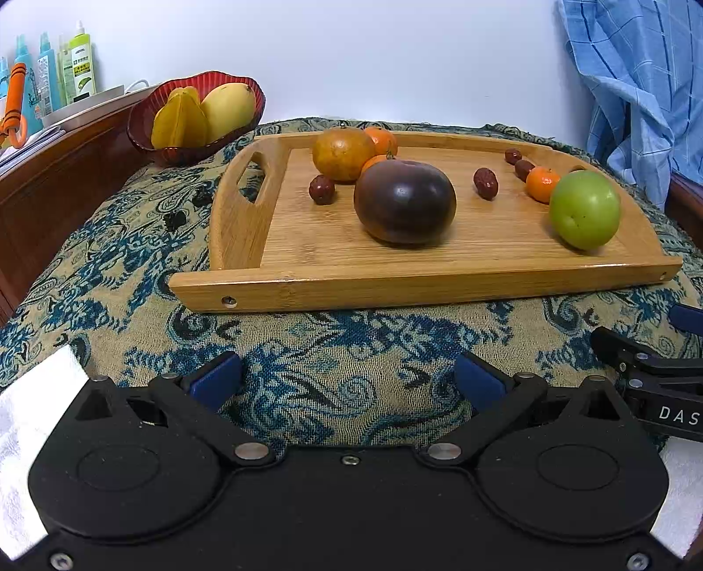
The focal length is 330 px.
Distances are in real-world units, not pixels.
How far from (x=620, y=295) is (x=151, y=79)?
860 millimetres

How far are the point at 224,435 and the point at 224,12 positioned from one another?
28.84 inches

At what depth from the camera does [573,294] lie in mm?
184

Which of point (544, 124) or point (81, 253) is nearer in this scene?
point (81, 253)

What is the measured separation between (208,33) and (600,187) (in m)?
0.714

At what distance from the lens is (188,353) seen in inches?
6.11

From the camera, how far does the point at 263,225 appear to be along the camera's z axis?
0.718 feet

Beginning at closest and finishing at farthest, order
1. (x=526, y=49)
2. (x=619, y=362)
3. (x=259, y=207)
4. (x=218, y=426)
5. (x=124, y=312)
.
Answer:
(x=218, y=426)
(x=619, y=362)
(x=124, y=312)
(x=259, y=207)
(x=526, y=49)

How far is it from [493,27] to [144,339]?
0.779 metres

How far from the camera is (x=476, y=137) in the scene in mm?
358

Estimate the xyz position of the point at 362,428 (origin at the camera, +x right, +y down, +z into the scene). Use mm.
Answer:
(6, 65, 129)

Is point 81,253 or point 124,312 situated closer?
point 124,312

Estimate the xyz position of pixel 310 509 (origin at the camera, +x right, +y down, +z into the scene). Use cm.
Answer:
(-0.7, 3.9, 4.5)

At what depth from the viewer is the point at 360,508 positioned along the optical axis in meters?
0.045

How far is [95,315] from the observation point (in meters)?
0.173

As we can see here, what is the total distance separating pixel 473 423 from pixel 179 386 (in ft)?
0.285

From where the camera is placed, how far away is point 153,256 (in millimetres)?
218

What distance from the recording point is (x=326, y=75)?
0.573 meters

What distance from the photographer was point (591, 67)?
1.481ft

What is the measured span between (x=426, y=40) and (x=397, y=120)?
192 millimetres

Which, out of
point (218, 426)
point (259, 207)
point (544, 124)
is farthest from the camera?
point (544, 124)

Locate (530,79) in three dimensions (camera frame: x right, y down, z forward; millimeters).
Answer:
(412, -448, 561)

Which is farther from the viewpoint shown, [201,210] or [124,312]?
[201,210]
